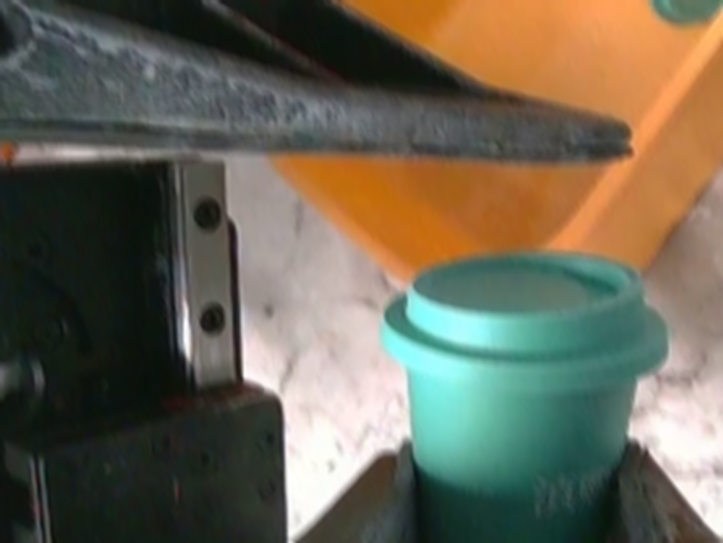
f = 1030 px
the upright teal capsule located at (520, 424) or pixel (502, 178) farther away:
pixel (502, 178)
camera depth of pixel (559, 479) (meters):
0.122
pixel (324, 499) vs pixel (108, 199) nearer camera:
pixel (108, 199)
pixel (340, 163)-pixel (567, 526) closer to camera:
pixel (567, 526)
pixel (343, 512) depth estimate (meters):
0.114
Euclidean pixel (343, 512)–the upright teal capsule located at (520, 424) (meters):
0.023
